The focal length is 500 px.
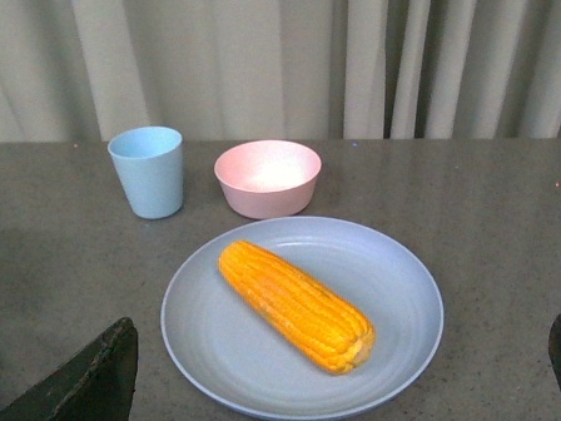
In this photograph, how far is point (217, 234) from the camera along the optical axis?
524 mm

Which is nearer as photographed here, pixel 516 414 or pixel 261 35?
pixel 516 414

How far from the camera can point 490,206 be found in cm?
55.4

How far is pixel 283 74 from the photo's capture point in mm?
662

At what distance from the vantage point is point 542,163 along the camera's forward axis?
2.096 ft

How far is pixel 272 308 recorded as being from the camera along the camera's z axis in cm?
37.7

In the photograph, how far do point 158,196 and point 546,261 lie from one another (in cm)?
39.8

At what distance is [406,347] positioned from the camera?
0.372 metres

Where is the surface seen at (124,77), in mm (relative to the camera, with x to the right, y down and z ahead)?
(-203, -174, 661)

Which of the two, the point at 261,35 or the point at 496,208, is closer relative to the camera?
the point at 496,208

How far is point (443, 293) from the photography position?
17.22 inches

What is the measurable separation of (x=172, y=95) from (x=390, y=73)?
304 mm

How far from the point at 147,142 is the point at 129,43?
153 millimetres

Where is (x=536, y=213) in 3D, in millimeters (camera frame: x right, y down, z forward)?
(285, 3, 540)

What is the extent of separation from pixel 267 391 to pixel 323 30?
48.0 cm

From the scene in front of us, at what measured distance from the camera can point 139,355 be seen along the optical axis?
39.0 centimetres

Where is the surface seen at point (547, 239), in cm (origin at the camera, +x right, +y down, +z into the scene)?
(27.6, 3.0, 50.0)

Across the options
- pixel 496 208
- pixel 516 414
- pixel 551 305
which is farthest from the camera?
pixel 496 208

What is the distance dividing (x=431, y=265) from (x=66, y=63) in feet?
1.831

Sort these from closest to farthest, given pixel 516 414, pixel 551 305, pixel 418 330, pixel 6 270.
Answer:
pixel 516 414, pixel 418 330, pixel 551 305, pixel 6 270

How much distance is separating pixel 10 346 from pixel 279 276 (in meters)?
0.223

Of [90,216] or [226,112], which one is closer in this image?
[90,216]

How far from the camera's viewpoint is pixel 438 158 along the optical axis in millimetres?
655
